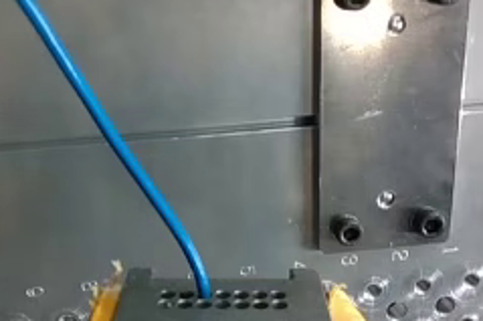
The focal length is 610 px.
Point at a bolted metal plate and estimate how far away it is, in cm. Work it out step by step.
Position in the image: (393, 41)
Endpoints: (320, 108), (458, 112)
Apparent size = sqrt((458 - 320)^2 + (112 - 108)^2) = 138 px
True size ≈ 4.9 cm
Distance from the camera = focal length * true size / apparent size = 610 * 4.9 / 138 = 21.7 cm
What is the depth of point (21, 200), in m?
0.214
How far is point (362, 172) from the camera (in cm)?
21.9
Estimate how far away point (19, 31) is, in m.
0.193
